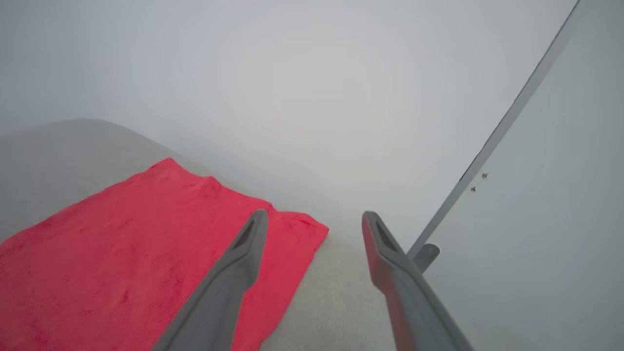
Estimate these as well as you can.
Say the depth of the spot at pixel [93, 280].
Somewhere near 24.0 centimeters.
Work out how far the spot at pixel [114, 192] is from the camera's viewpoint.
33.5 centimeters or so.
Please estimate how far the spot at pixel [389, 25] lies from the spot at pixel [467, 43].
Looks like 11.8 centimeters.
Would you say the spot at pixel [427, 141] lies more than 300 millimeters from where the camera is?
Yes.
